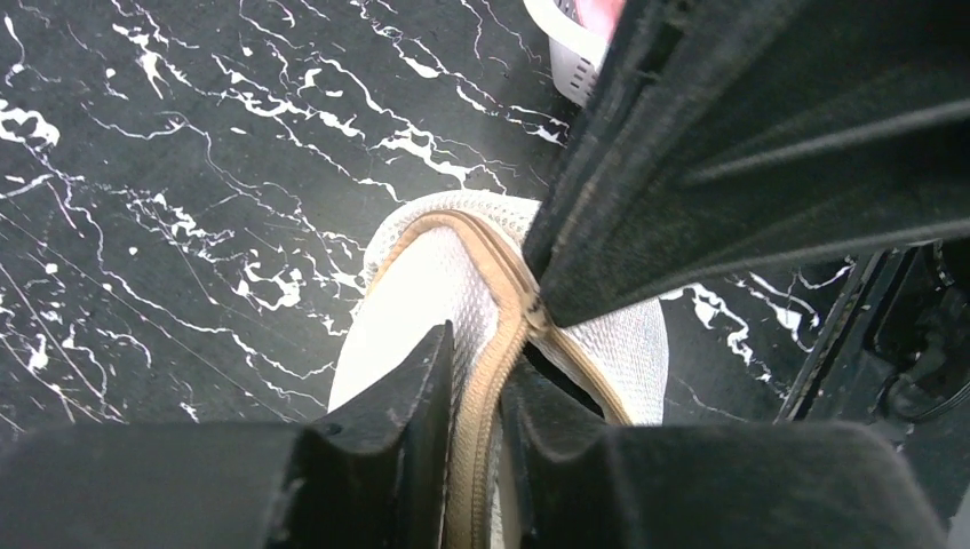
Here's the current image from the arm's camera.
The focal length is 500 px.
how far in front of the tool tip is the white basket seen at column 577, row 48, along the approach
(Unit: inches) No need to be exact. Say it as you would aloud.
seven inches
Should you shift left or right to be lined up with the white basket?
right
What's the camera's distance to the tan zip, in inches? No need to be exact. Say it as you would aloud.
five inches
